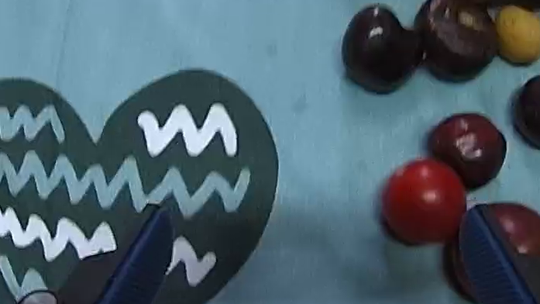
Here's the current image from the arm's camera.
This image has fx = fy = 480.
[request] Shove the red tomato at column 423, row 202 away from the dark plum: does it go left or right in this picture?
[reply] left
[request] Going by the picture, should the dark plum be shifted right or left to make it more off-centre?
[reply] right
